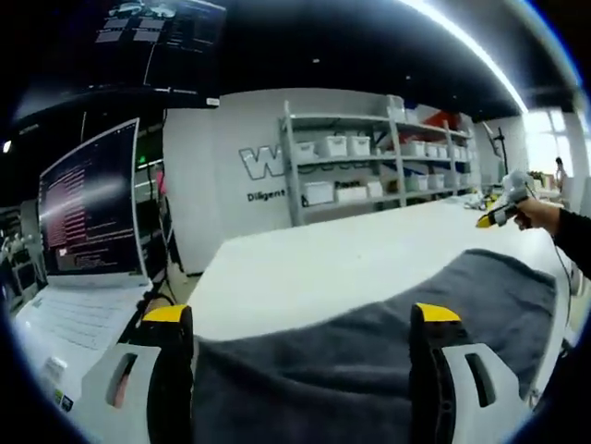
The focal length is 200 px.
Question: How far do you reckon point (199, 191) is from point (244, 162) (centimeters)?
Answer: about 71.8 centimeters

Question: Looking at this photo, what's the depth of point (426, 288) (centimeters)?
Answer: about 31.4 centimeters

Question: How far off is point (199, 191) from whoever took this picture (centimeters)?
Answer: about 225.2 centimeters

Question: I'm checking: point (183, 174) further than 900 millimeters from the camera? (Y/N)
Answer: Y

